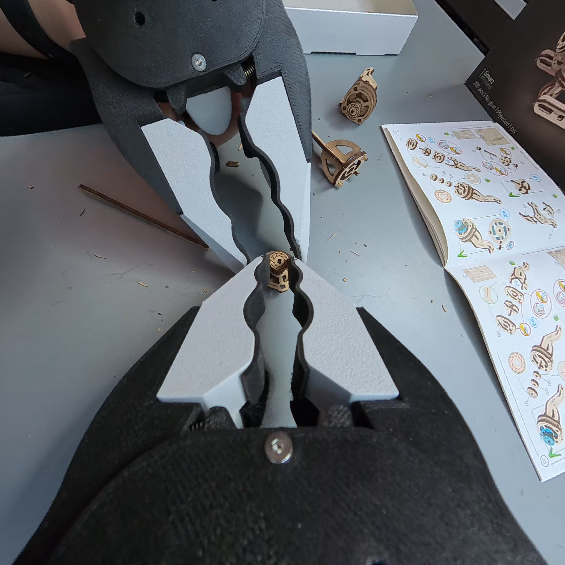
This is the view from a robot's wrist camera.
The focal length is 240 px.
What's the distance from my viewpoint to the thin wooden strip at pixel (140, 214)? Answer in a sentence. From the viewpoint of this photo, the thin wooden strip at pixel (140, 214) is 6.4 inches away.
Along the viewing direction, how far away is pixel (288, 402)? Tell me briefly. The distance between the lens and pixel (288, 402) is 5.8 inches.
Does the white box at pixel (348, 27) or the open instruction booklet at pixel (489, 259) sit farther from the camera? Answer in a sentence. Looking at the white box at pixel (348, 27) and the open instruction booklet at pixel (489, 259), the one further back is the white box.
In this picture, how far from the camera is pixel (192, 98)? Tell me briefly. Pixel (192, 98) has a depth from the camera of 4.8 inches.
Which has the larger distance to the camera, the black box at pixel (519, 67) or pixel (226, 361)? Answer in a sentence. In this photo, of the black box at pixel (519, 67) and pixel (226, 361), the more distant one is the black box at pixel (519, 67).
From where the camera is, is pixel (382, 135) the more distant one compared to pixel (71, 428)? Yes.
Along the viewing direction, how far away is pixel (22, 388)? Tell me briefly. Pixel (22, 388) is at a depth of 5.1 inches.
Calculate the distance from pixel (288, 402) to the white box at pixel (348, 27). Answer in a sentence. A straight line from pixel (288, 402) to the white box at pixel (348, 27) would be 13.7 inches long.
